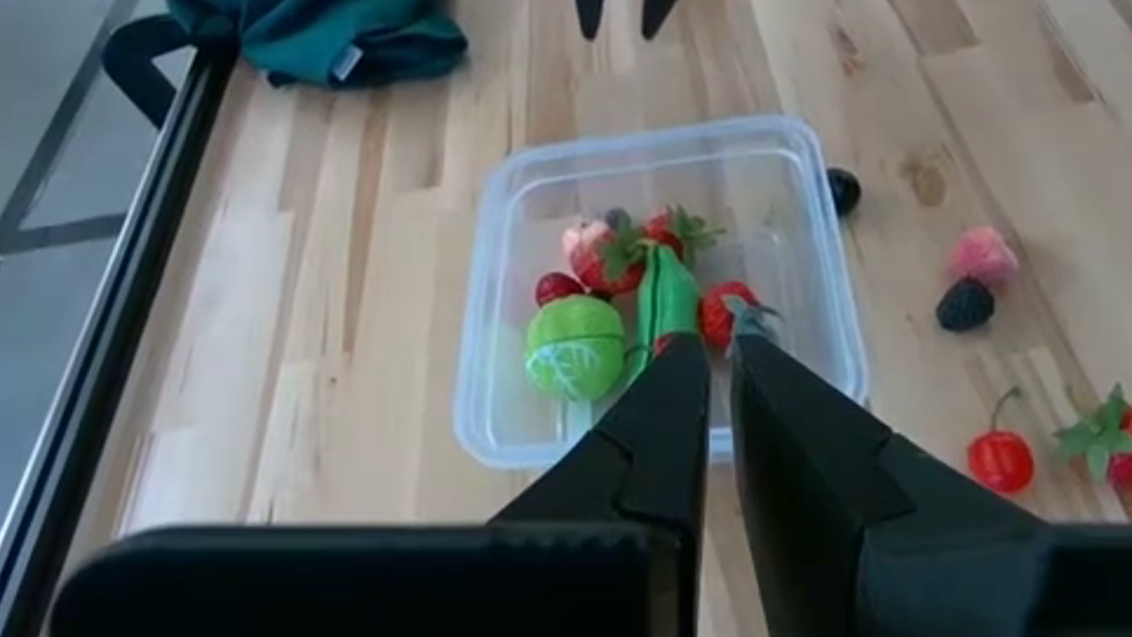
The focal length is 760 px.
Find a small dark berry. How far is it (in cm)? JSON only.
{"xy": [966, 309], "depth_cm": 35.8}
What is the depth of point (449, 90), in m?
0.529
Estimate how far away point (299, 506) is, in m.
0.362
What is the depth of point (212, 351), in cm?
42.2
